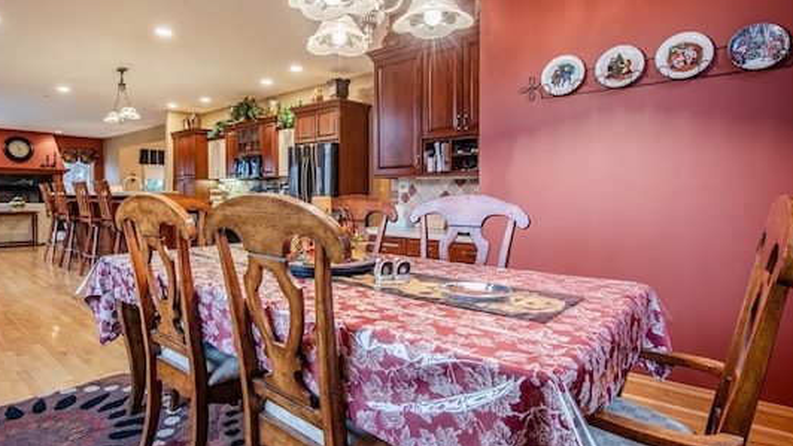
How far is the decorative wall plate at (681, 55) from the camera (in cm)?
213.3
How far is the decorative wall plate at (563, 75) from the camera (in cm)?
250.6
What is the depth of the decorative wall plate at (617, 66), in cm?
230.7
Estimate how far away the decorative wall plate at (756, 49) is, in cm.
195.9
